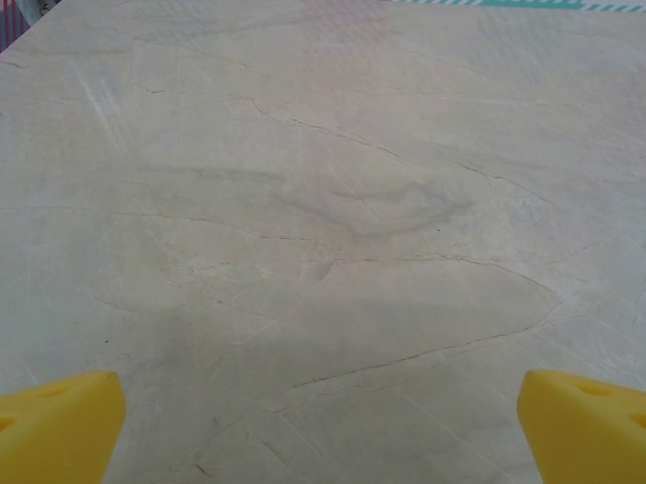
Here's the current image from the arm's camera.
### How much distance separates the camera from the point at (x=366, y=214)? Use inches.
7.8 inches.

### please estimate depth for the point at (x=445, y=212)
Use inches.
7.8 inches.

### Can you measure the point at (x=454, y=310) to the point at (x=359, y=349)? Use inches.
1.7 inches.

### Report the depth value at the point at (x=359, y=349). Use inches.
6.1 inches.

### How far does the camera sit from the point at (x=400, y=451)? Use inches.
5.3 inches.

